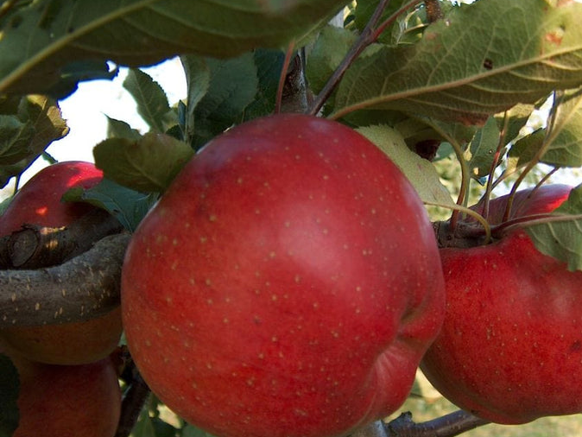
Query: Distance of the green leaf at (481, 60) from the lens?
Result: 28.0 cm
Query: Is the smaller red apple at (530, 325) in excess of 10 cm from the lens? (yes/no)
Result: Yes
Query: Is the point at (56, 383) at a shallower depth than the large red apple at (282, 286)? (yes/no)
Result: No
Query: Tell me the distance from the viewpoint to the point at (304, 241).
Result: 25.0 cm
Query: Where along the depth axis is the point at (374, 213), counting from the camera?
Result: 26.0 cm
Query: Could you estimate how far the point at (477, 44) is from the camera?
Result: 27.9 cm
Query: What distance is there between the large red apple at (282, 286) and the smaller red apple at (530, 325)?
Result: 9.2 cm
